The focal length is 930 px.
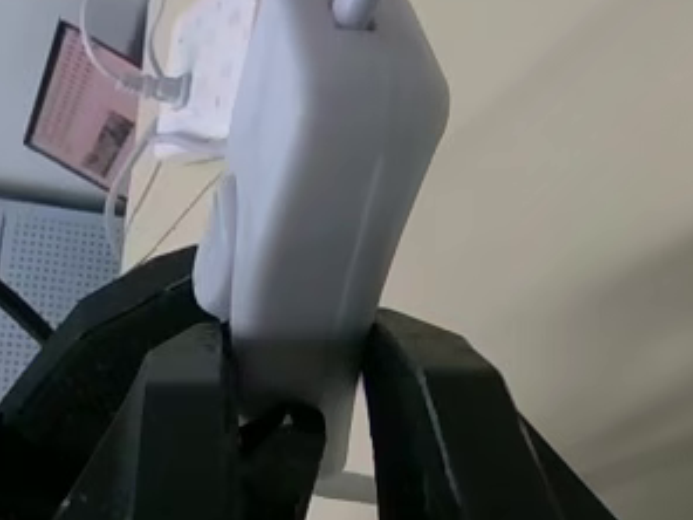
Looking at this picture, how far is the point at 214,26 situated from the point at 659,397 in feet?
1.06

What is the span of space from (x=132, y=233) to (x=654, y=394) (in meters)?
0.48

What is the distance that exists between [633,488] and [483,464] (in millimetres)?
128

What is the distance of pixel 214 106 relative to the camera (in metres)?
0.43

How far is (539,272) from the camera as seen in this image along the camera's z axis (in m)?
0.23

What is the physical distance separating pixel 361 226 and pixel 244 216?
0.036 ft

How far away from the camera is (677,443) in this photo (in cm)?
18.0

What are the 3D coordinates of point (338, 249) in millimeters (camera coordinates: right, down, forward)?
(-1, -1, 82)

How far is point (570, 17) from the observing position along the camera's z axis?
0.24 meters

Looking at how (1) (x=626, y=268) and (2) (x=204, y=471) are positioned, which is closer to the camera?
(2) (x=204, y=471)

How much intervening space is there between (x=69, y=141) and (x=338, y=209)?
789 mm

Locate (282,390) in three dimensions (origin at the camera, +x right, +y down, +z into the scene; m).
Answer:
(-0.007, 0.013, 0.092)

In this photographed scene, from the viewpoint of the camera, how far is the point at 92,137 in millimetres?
806

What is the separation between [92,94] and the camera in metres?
0.78

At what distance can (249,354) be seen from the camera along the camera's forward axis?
0.09 m

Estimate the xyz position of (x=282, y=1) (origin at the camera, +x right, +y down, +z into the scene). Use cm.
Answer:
(-0.6, -2.3, 8.1)

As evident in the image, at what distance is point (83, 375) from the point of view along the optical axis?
5.07 inches

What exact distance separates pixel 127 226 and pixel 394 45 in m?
0.58

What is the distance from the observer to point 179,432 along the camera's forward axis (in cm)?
6.8
